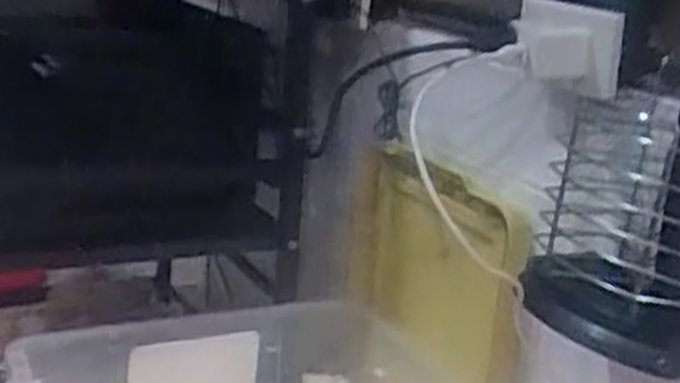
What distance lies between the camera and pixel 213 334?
108.0 cm

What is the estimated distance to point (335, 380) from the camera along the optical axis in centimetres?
113.9

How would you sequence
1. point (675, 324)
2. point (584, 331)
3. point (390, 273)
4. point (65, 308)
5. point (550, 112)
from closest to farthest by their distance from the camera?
point (675, 324) < point (584, 331) < point (550, 112) < point (390, 273) < point (65, 308)

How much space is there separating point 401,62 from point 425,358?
13.73 inches

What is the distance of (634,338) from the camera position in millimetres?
697

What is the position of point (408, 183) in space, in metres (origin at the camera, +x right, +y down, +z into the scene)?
(0.078, -0.010, 1.102)

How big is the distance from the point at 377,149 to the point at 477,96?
0.198 metres

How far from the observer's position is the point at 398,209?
113.8cm

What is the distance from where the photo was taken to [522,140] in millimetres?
922

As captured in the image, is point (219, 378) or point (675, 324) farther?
point (219, 378)

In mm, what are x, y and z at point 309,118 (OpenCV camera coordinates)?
(-34, -81, 1081)

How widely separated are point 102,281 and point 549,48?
2.808 feet

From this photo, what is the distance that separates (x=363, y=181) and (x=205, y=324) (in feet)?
0.871

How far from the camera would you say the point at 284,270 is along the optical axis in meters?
1.207

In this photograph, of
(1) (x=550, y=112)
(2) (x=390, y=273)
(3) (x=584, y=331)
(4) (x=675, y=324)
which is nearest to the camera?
(4) (x=675, y=324)

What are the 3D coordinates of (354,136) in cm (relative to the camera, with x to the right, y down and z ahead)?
(1.8, -6.5, 114.9)

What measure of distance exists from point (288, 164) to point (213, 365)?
0.242 metres

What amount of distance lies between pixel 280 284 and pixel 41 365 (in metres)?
0.313

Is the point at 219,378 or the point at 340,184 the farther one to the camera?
the point at 340,184

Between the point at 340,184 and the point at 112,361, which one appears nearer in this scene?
the point at 112,361

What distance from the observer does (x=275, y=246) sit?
3.802ft

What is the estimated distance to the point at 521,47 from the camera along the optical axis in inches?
31.70

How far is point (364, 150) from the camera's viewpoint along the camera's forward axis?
116.9cm
